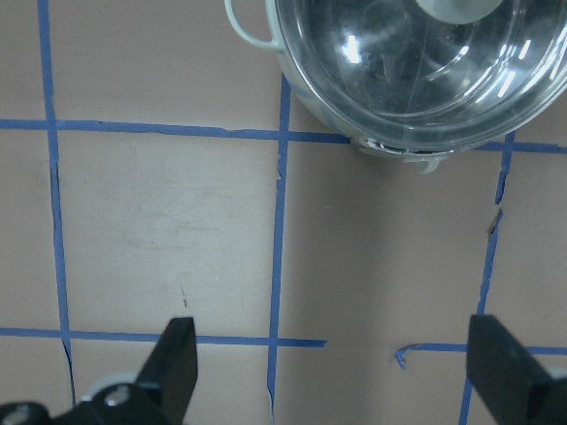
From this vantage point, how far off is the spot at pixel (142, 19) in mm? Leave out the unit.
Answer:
443
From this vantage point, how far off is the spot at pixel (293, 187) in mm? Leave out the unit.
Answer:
475
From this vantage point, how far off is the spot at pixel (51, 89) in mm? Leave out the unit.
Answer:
453
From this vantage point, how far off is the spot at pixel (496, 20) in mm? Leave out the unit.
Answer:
385
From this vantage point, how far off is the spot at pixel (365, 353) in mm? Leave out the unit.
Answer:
502
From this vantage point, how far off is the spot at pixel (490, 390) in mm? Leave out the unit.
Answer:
124
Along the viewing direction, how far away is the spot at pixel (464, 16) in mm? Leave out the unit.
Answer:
292
